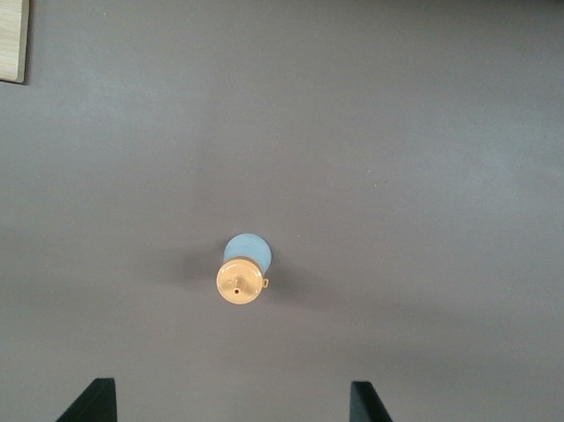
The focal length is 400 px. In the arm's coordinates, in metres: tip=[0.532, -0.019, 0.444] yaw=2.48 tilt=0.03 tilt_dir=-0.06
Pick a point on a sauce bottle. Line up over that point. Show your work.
Sauce bottle: pixel (242, 271)
Going straight down, the gripper lands at: (261, 247)
Error right in the picture ≈ -0.019 m
Error up in the picture ≈ -0.010 m
Picture right, in the arm's axes = (cos(yaw), sin(yaw)) = (cos(2.48), sin(2.48)) = (-0.789, 0.614)
Picture up, in the arm's axes = (-sin(yaw), cos(yaw)) = (-0.614, -0.789)
Move = error right × picture right + error up × picture up = -0.019 × (-0.789, 0.614) + (-0.010) × (-0.614, -0.789) = (0.021, -0.004) m
New position = tip + move = (0.532, -0.019) + (0.021, -0.004) = (0.553, -0.023) m
Length of the move = √(0.021² + (-0.004)²) = 0.021 m
Lined up before moving (within 0.02 m)? 0.021 ≥ 0.02, so no
